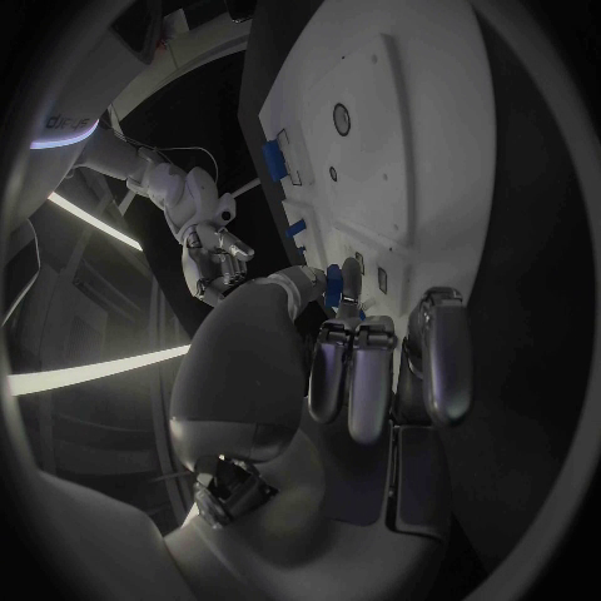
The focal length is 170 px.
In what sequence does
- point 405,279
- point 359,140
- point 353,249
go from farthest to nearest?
point 353,249 → point 405,279 → point 359,140

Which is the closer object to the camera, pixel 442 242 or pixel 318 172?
pixel 442 242

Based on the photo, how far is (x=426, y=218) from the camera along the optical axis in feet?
0.298

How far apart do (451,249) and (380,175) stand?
63 mm

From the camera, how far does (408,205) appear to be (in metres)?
0.095

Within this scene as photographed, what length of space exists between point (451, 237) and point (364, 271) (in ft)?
0.356

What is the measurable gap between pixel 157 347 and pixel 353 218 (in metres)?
2.468

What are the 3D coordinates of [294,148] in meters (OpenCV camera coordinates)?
(-0.011, -0.156, 0.185)

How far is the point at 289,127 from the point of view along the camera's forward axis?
17.1cm

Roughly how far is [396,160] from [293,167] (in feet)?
0.536

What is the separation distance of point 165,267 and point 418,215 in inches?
58.86

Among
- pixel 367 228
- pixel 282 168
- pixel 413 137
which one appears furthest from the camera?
pixel 282 168

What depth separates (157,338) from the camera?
1.695m

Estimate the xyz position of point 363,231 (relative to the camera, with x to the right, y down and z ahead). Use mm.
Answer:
(63, -59, 167)

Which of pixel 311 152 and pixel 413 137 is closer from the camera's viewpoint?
pixel 413 137

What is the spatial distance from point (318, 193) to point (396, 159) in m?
0.151

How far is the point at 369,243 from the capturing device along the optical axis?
158 mm

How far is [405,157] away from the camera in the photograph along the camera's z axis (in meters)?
0.077

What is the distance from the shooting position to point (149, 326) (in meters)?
1.680

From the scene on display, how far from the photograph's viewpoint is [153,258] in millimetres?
1002

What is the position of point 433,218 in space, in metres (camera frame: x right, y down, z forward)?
(0.083, -0.042, 0.085)

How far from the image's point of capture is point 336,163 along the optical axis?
142mm

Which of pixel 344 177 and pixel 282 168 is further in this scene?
pixel 282 168
